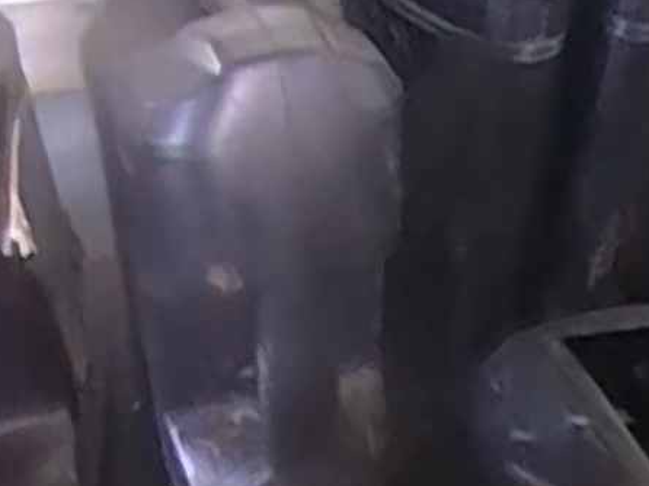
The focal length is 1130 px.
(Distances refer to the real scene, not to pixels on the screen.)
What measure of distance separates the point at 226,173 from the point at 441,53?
0.13 m

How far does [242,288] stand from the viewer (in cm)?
48.0

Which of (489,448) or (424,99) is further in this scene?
(489,448)

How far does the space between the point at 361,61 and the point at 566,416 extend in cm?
23.1

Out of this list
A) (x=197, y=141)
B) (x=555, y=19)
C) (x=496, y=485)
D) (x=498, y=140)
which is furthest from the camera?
(x=496, y=485)

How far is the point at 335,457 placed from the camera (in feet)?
2.00

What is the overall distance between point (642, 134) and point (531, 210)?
7.0 cm

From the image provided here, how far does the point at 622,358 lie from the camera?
61.9cm

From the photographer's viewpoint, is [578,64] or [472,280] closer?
[578,64]

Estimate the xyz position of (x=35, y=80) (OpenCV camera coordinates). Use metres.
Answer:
(-0.276, -0.156, 1.114)

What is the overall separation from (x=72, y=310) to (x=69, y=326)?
0.056 ft

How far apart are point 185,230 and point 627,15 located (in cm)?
22.6

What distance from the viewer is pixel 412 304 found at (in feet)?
2.04

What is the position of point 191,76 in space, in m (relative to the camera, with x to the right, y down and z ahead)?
(-0.052, -0.066, 0.453)

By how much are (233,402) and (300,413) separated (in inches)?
1.47

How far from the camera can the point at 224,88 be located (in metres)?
0.44

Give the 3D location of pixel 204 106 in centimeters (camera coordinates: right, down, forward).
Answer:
(-4.7, -5.3, 44.9)

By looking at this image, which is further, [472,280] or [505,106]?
[472,280]

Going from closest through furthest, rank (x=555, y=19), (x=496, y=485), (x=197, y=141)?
(x=197, y=141) → (x=555, y=19) → (x=496, y=485)

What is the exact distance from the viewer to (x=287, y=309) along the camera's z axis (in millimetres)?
506

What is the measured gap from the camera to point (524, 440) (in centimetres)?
59.2

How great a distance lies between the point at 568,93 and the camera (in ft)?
1.79

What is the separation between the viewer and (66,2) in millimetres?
1091
